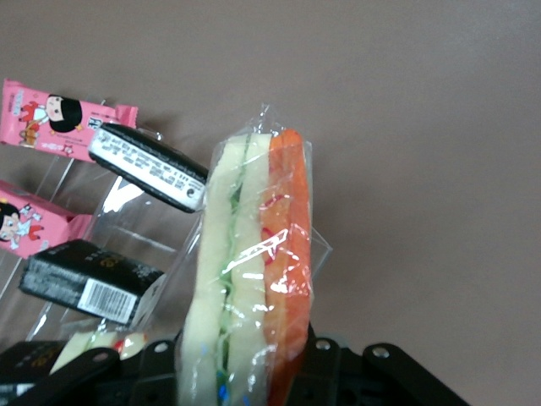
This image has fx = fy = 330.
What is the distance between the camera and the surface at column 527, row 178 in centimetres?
It's roughly 34.5cm from the lens.

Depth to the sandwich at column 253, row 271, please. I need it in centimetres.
I'd estimate 11.7cm.

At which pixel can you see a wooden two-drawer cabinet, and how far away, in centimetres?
The camera can't see the wooden two-drawer cabinet from here.

